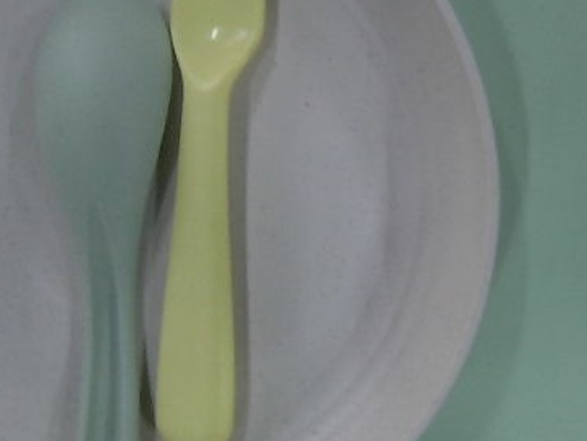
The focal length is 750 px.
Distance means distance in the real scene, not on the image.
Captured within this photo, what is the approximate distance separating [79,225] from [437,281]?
0.330 ft

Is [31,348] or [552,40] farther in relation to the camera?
[31,348]

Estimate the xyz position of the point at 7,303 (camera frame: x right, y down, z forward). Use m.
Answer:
(-0.082, 0.024, 0.224)

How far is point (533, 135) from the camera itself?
20.8cm

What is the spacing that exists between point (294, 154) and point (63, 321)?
0.271ft

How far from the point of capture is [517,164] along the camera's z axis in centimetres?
20.9

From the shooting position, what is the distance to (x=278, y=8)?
0.207m

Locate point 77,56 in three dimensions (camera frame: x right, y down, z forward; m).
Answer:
(-0.055, -0.042, 0.201)

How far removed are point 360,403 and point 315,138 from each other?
0.258ft

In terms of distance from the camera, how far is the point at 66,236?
220 mm

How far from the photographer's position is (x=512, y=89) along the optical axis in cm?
20.7

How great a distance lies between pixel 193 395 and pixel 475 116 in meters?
0.110

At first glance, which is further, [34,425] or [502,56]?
[34,425]

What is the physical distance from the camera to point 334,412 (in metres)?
0.219

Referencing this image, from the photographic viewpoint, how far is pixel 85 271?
0.220 metres

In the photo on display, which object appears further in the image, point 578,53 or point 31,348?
point 31,348

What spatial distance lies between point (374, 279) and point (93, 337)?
82 mm

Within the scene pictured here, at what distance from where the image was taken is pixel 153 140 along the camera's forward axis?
0.667ft

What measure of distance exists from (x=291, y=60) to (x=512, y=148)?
2.66 inches

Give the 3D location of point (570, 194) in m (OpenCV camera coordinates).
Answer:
(0.080, -0.007, 0.208)

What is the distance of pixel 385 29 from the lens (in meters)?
0.199
